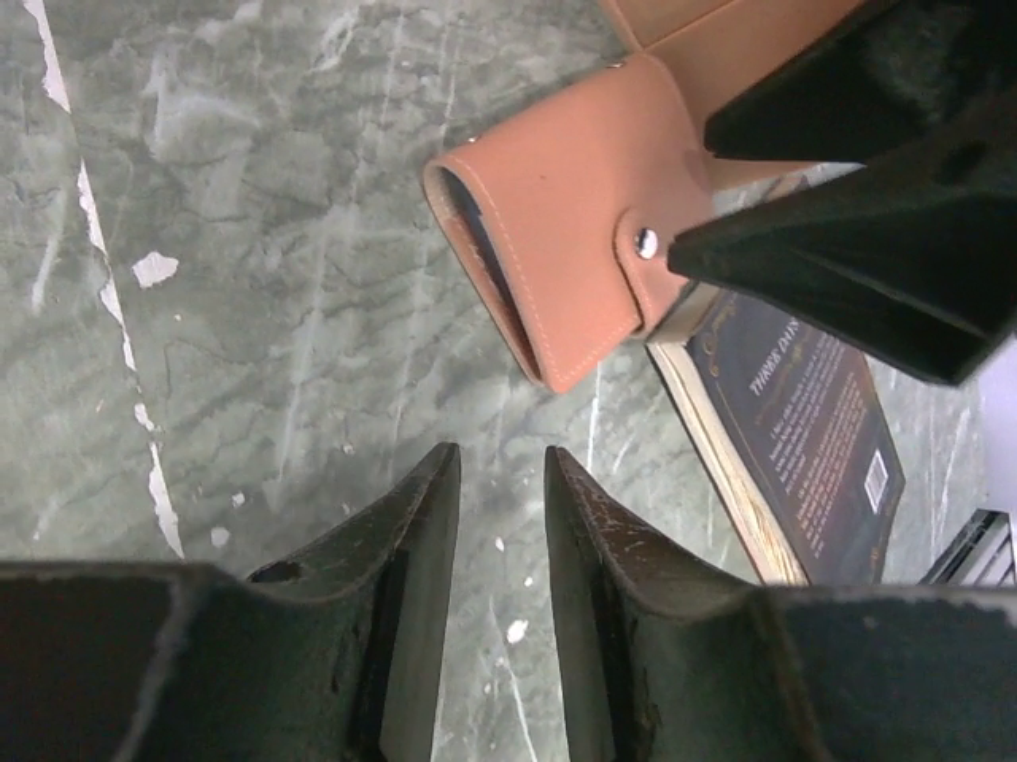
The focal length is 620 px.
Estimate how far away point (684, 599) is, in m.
0.066
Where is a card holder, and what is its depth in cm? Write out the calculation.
Position in the image: (560, 207)
Opposite edges: (531, 106), (652, 328)
Size in pixels = sqrt((652 - 531)^2 + (328 - 106)^2) = 253 px
Real size ≈ 7.8 cm
Distance = focal length * real size / size in pixels = 620 * 7.8 / 253 = 19.1 cm
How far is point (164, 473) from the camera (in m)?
0.132
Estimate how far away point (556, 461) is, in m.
0.140
